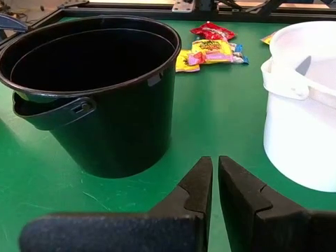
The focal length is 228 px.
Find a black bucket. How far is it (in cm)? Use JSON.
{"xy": [96, 91], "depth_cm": 14.0}
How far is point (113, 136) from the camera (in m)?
0.176
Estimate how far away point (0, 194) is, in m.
0.215
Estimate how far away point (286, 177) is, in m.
0.232
